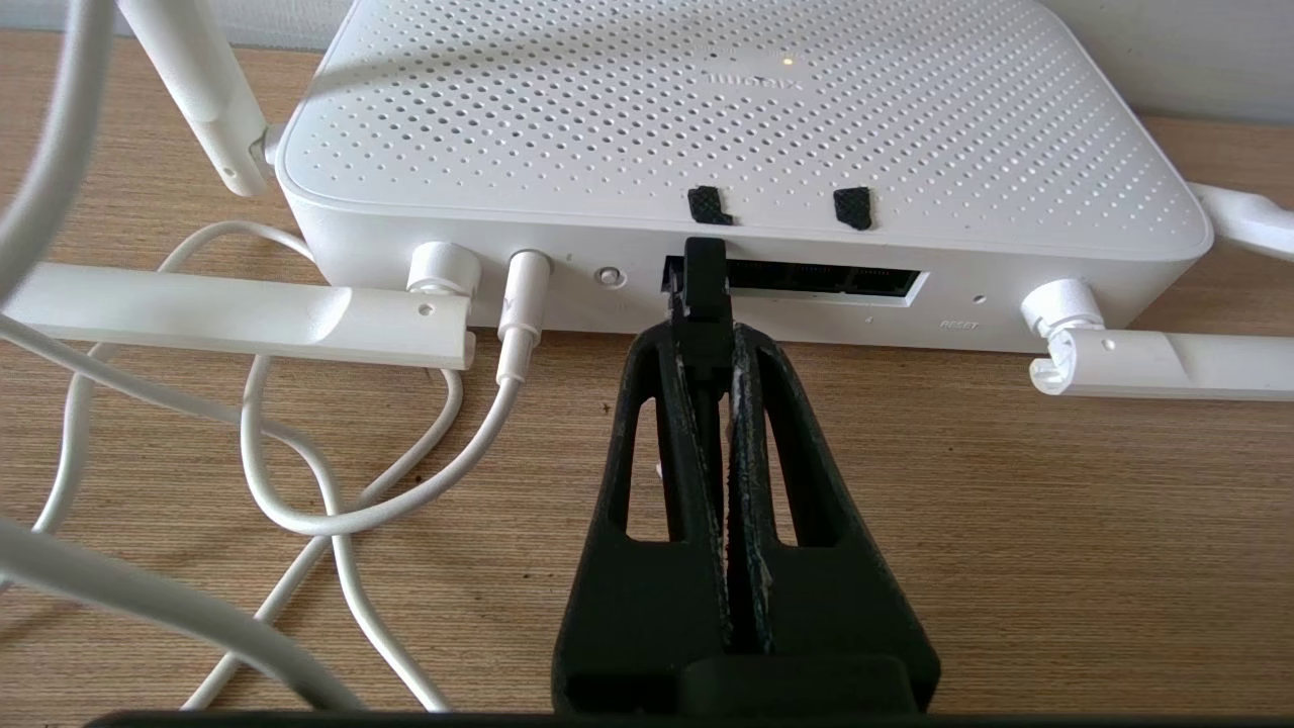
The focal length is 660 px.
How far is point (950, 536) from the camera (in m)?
0.134
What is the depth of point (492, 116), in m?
0.142
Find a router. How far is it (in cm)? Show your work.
Location: (914, 160)
Edge pixels: (277, 175), (1178, 175)
Size in the image = 1178 - 277 = 901 px
Physical size: about 19.6 cm
Depth = focal length * physical size / size in the image = 660 * 19.6 / 901 = 14.4 cm
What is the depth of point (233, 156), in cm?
14.3
